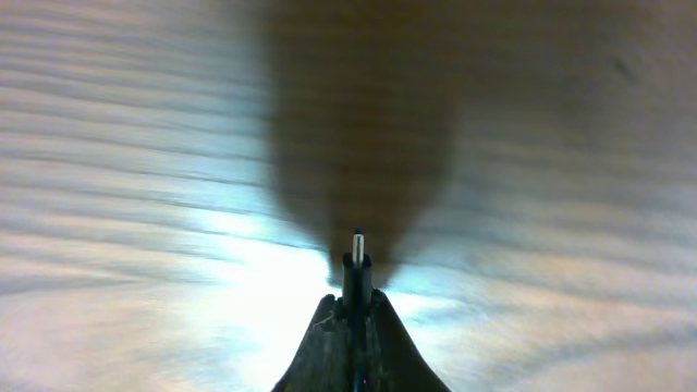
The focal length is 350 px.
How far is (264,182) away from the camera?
91 millimetres

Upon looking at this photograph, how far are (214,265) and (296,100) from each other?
0.181ft

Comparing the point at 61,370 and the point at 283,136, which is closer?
the point at 283,136

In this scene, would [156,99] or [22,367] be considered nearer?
[156,99]

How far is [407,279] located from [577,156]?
0.053 m

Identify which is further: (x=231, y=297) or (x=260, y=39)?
(x=231, y=297)

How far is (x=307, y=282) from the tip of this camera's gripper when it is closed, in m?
0.017

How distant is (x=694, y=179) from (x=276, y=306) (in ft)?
0.375

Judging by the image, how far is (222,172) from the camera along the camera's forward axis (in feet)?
0.297

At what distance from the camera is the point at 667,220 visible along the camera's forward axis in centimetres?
8.9

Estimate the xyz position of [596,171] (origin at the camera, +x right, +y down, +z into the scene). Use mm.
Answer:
(60, -5, 84)

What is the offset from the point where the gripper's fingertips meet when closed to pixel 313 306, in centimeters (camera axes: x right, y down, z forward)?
(-1.0, 0.0, 1.4)

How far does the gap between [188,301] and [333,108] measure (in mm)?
76

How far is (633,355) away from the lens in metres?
0.109

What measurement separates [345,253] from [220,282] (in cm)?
4.0

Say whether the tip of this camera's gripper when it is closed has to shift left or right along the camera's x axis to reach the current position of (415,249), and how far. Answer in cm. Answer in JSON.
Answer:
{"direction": "right", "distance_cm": 2.0}

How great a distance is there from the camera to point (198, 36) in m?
0.077

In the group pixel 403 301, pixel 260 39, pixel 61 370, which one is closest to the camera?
pixel 260 39

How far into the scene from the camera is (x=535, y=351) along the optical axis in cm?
11.1

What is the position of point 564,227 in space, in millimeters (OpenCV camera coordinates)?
(57, 9, 91)

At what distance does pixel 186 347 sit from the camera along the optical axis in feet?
0.395

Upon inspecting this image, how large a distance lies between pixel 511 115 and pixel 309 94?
0.046 meters

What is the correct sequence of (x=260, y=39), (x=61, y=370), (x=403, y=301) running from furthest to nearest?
(x=61, y=370), (x=403, y=301), (x=260, y=39)

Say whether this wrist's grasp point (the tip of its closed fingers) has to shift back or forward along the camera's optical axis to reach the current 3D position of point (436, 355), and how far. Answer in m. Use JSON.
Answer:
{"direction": "forward", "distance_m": 0.020}

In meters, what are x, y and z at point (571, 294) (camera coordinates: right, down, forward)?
(0.065, 0.029, 0.101)

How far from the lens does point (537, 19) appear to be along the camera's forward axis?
0.071 meters

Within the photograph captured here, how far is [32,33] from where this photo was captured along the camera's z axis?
78mm
